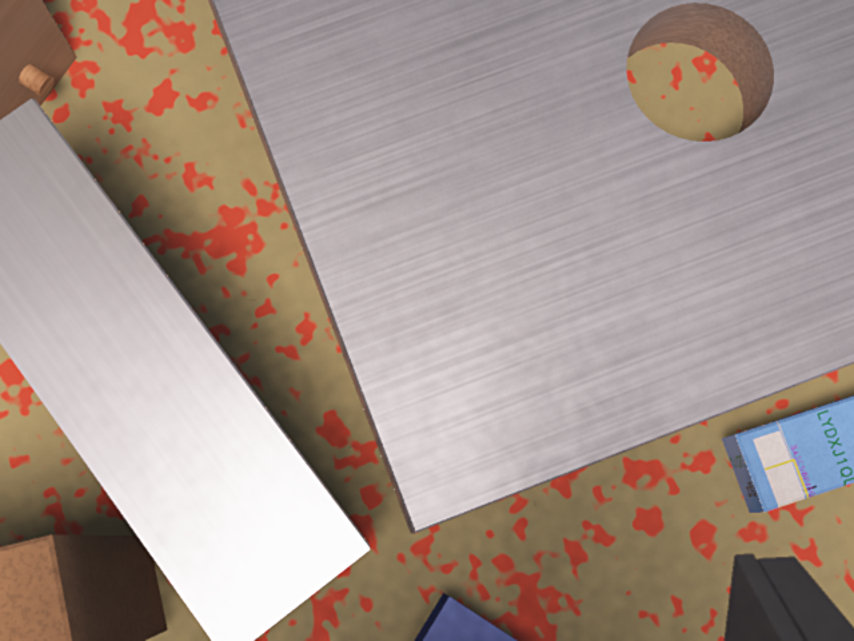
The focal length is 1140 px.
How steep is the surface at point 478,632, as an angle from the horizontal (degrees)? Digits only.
0

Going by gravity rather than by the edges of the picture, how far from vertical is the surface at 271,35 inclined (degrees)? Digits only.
90

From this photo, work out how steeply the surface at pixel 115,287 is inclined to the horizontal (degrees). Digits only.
0

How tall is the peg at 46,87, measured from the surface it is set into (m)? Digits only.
0.007

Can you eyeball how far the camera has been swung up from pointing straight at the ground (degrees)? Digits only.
11

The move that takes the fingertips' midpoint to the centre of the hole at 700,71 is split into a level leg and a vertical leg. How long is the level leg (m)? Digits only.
0.158

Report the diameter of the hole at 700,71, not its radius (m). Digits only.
0.039

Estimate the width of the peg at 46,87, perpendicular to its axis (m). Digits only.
0.006

